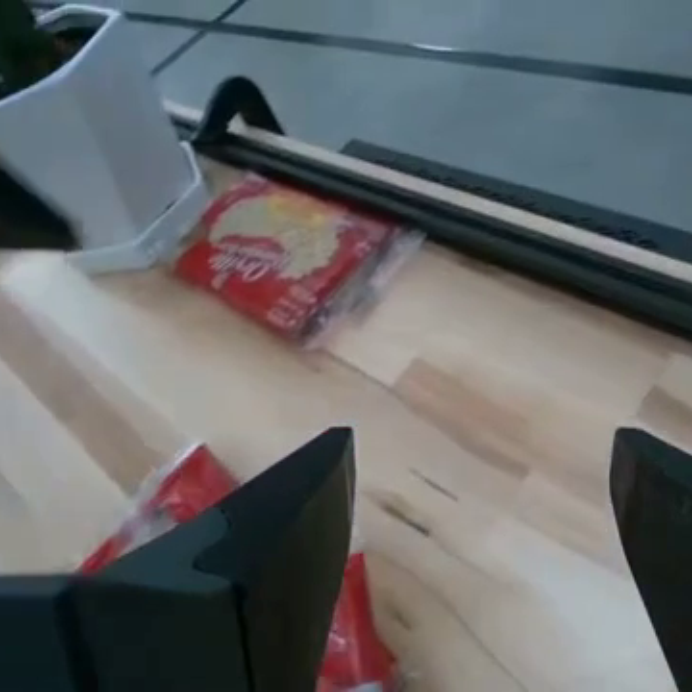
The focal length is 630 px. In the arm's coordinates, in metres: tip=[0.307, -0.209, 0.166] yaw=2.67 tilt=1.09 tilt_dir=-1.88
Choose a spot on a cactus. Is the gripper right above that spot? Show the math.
Cactus: at (0, 50)
Where the gripper would land: (597, 679)
Error right in the picture ≈ -0.281 m
Error up in the picture ≈ 0.325 m
Picture right, in the arm's axes = (cos(yaw), sin(yaw)) = (cos(2.67), sin(2.67)) = (-0.891, 0.454)
Picture up, in the arm's axes = (-sin(yaw), cos(yaw)) = (-0.454, -0.891)
Move = error right × picture right + error up × picture up = -0.281 × (-0.891, 0.454) + 0.325 × (-0.454, -0.891) = (0.103, -0.417) m
Target = tip + move = (0.307, -0.209) + (0.103, -0.417) = (0.410, -0.626) m
Distance to move = √(0.103² + (-0.417)²) = 0.430 m
Lined up (within 0.02 m)? 0.430 ≥ 0.02, so no
